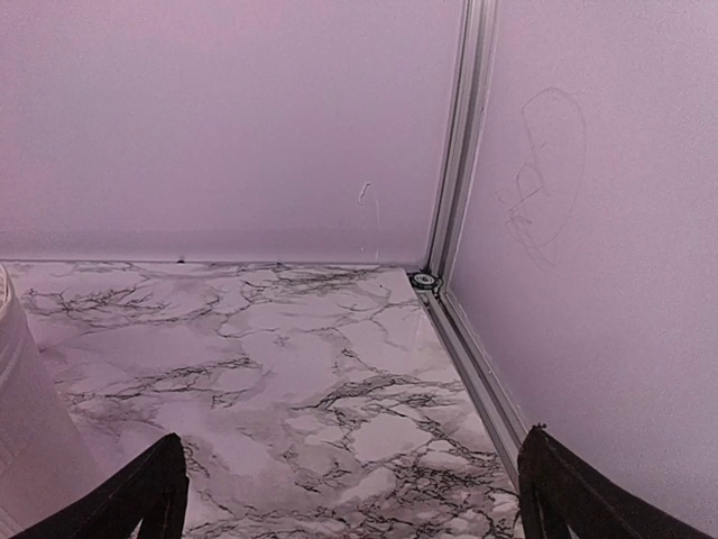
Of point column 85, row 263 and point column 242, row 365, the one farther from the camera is point column 85, row 263.
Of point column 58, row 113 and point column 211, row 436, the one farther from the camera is point column 58, row 113.
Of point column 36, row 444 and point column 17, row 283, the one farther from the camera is point column 17, row 283.
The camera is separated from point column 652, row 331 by 7 inches.
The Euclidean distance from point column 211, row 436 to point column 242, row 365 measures 3 inches.
